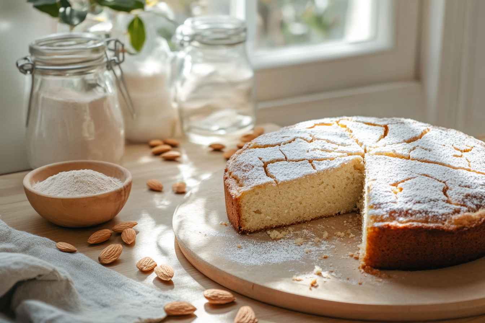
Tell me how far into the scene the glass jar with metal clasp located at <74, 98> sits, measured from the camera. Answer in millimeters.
881 mm
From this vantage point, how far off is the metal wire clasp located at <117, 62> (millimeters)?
920 mm
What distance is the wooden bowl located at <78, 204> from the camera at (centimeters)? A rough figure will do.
78 cm
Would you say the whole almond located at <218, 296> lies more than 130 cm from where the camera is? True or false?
false
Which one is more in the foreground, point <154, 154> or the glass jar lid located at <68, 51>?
the glass jar lid located at <68, 51>
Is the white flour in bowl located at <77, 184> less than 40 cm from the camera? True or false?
false
